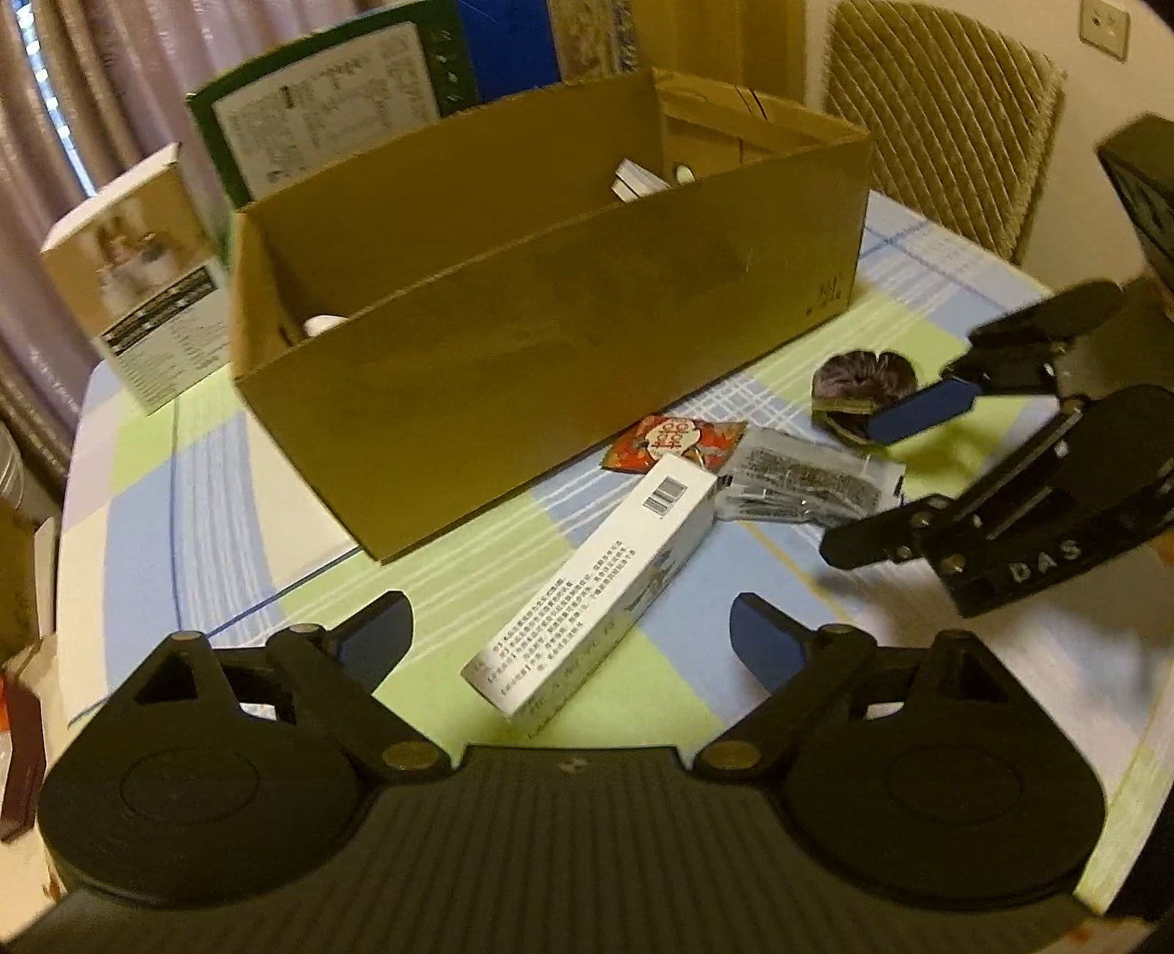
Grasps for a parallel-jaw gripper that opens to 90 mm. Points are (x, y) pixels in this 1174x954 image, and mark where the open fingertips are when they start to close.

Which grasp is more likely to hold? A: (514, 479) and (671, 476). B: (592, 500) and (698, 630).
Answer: B

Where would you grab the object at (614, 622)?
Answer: [[526, 589], [688, 616]]

